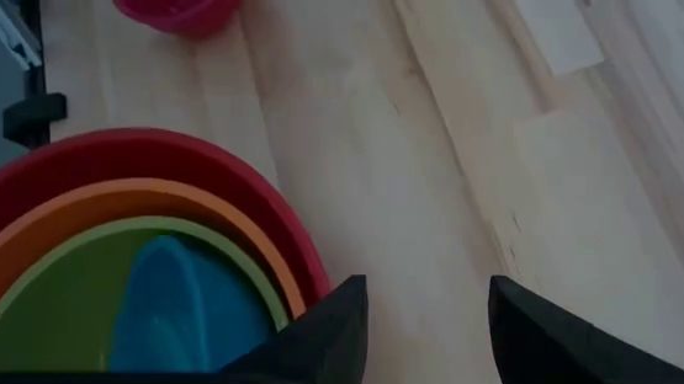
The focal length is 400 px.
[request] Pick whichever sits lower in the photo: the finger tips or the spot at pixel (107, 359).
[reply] the spot at pixel (107, 359)
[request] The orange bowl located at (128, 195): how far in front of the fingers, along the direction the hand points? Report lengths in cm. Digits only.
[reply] 11.8
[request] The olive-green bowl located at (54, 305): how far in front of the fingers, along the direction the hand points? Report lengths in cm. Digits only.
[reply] 10.9
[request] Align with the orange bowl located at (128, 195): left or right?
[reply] left
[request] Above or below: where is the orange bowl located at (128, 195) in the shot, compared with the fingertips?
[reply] above
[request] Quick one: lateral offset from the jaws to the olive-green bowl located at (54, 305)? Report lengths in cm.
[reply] 21.3 left
